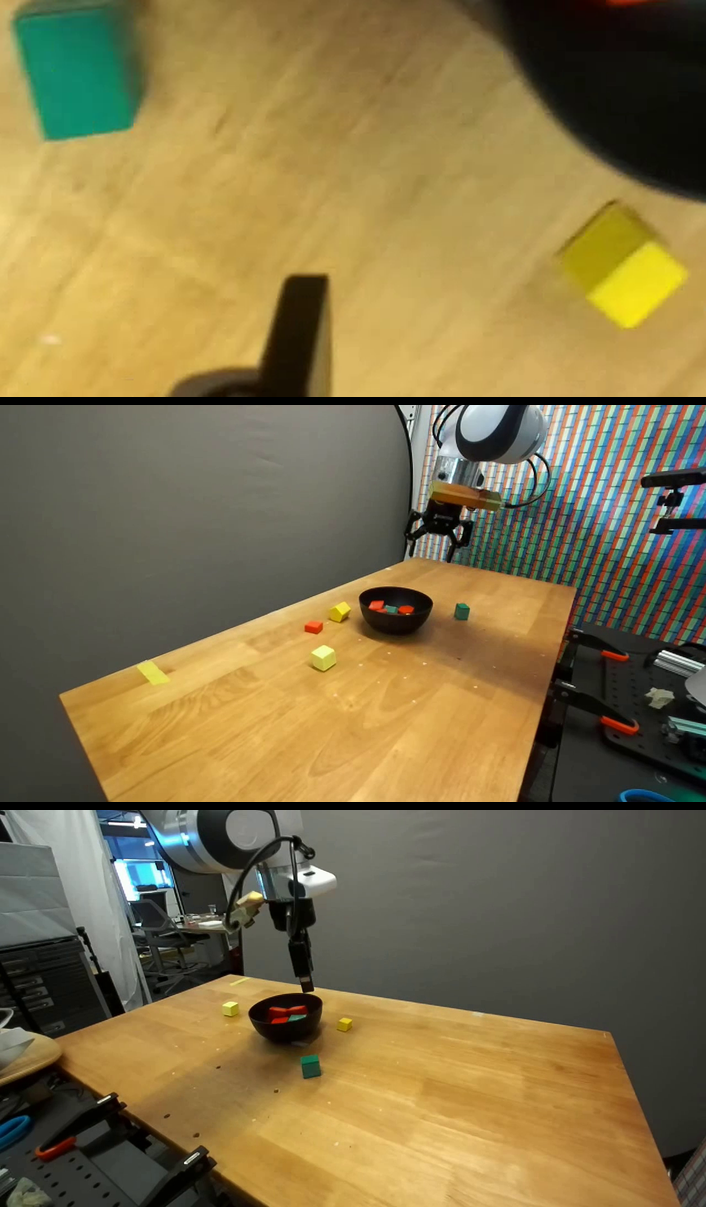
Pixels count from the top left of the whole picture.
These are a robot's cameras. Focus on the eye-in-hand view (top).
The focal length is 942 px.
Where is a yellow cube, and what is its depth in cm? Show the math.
Pixel: (627, 270)
Edges: (582, 226), (657, 306)
Size in the image = √((657 - 582)² + (306 - 226)²) = 110 px
True size ≈ 3.7 cm
Depth = focal length × true size / size in the image = 942 × 3.7 / 110 = 31.7 cm
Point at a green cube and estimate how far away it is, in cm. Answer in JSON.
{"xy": [77, 65], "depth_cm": 23.8}
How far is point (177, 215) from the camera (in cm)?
29.7
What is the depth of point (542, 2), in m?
0.266
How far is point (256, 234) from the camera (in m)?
0.304
